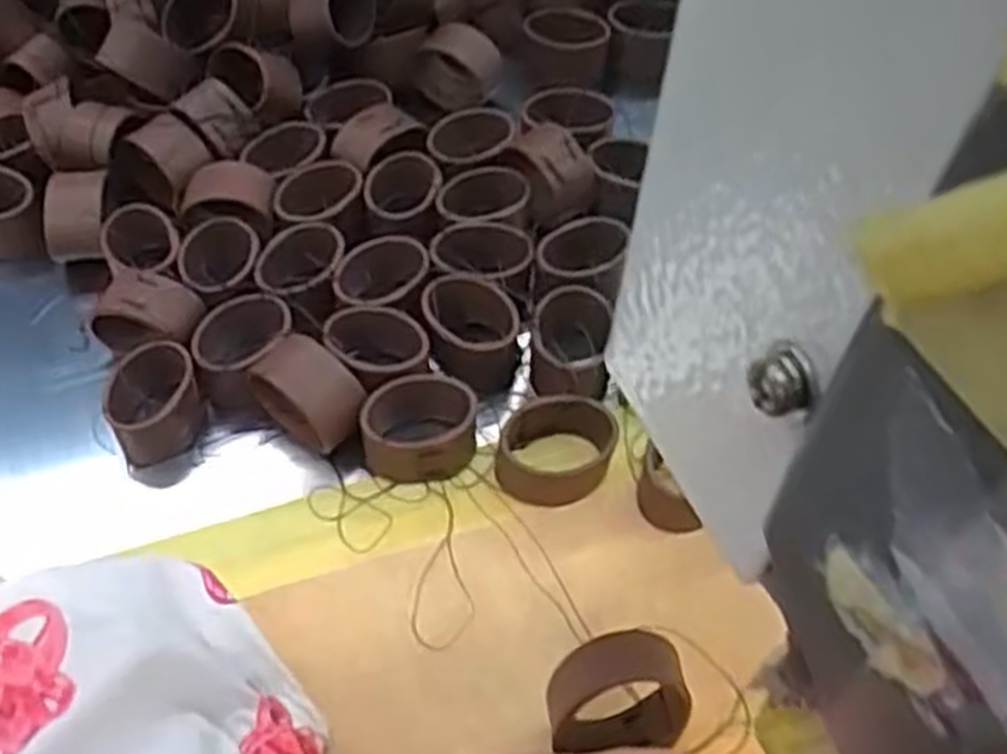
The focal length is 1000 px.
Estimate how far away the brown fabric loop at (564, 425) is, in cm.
27.2
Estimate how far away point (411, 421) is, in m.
0.266
